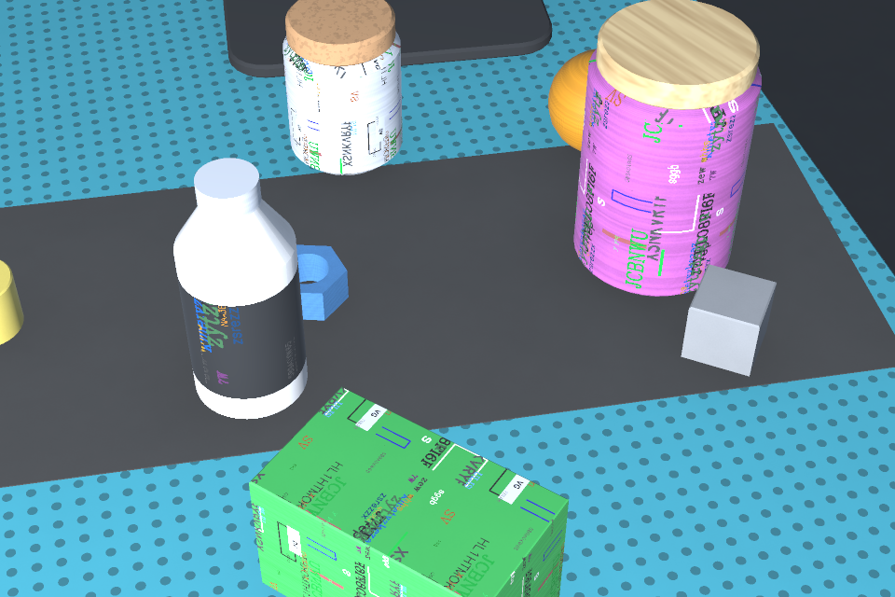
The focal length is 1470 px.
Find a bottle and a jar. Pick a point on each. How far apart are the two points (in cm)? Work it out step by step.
Bottle: at (240, 295), depth ≈ 69.0 cm
Jar: at (665, 145), depth ≈ 73.7 cm
Gap in the image plane ≈ 22.0 cm
Depth gap = 73.7 - 69.0 = 4.7 cm
Straight-line distance = sqrt(gap in the image plane^2 + depth gap^2) = sqrt(22.0^2 + 4.7^2) = 22.5 cm
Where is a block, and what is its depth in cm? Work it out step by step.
Pixel: (728, 319)
Edges: (714, 366), (741, 273)
Apparent size = sqrt((741 - 714)^2 + (366 - 273)^2) = 97 px
Physical size ≈ 5.1 cm
Depth = focal length * physical size / apparent size = 1470 * 5.1 / 97 = 77.3 cm
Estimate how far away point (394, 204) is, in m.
0.87
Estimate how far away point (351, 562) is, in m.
0.62
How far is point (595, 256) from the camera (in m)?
0.81
